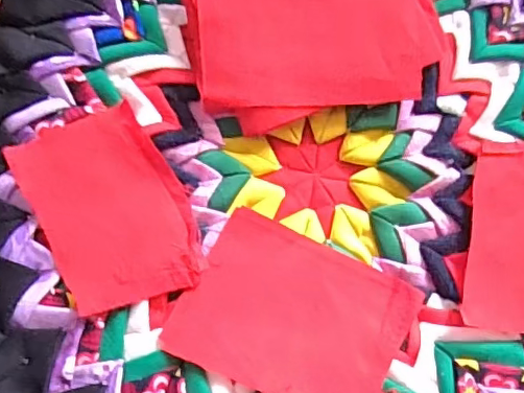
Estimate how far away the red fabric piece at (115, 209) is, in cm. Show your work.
Edge pixels: (71, 121), (155, 297)
Physical size ~ 6.7 cm
Size in the image = sqrt((155 - 71)**2 + (297 - 121)**2) = 195 px
Focal length ~ 580 px
Distance = focal length * physical size / size in the image = 580 * 6.7 / 195 = 19.9 cm
